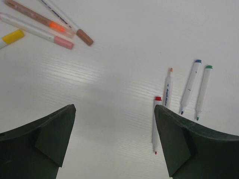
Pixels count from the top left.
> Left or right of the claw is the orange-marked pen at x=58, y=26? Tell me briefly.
The orange-marked pen at x=58, y=26? left.
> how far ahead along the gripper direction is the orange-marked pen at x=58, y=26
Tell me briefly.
Around 15.6 cm to go.
